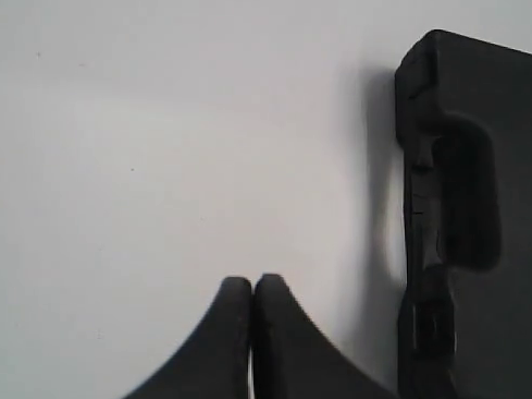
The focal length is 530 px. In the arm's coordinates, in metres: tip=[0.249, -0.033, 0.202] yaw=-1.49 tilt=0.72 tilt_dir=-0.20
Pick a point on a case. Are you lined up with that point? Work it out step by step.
Case: at (511, 240)
Where the gripper would land if lowered vertically: (162, 359)
Error right in the picture ≈ 0.214 m
Error up in the picture ≈ 0.075 m
Picture right, in the arm's axes = (cos(yaw), sin(yaw)) = (cos(-1.49), sin(-1.49)) = (0.081, -0.997)
Picture up, in the arm's axes = (-sin(yaw), cos(yaw)) = (0.997, 0.081)
Move = error right × picture right + error up × picture up = 0.214 × (0.081, -0.997) + 0.075 × (0.997, 0.081) = (0.092, -0.207) m
New position = tip + move = (0.249, -0.033) + (0.092, -0.207) = (0.341, -0.240) m
Distance to move = √(0.092² + (-0.207)²) = 0.227 m
Lined up (within 0.02 m)? 0.227 ≥ 0.02, so no
